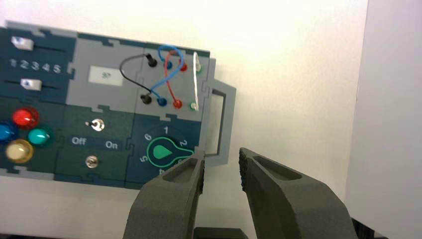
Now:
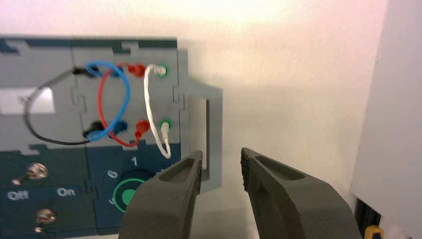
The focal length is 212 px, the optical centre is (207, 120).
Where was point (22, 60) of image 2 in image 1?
[113, 51]
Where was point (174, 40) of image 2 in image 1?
[208, 52]
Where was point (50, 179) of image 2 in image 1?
[104, 132]
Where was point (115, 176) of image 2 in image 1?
[149, 138]
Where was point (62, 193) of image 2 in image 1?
[109, 145]
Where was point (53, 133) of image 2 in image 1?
[116, 100]
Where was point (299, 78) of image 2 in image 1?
[295, 102]
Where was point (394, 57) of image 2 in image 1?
[368, 94]
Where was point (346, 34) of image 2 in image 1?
[331, 75]
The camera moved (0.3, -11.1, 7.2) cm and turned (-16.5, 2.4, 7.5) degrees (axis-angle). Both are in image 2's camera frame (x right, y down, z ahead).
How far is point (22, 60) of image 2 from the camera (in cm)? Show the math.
In image 1: (113, 51)
Lens distortion: small
Corrected for the turn = (113, 51) rotated by (16.5, -2.4, -7.5) degrees = (73, -11)
Parallax in y = -11 - 60 = -71 px
Pixels from centre = -11 - 120 = -131 px
Depth = (focal length * move down - pixels from centre * move ahead) / parallax = (212 * (-11.1) - (-131) * 7.2) / (-71) = (-2353.2 - (-943.2)) / (-71) = -1410 / (-71) = 19.9 cm
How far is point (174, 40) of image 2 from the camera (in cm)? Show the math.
In image 1: (208, 52)
Lens distortion: small
Corrected for the turn = (208, 52) rotated by (16.5, -2.4, -7.5) degrees = (184, -23)
Parallax in y = -23 - 40 = -63 px
Pixels from centre = -23 - 120 = -143 px
Depth = (focal length * move down - pixels from centre * move ahead) / parallax = (212 * (-11.1) - (-143) * 7.2) / (-63) = (-2353.2 - (-1029.6)) / (-63) = -1323.6 / (-63) = 21.0 cm
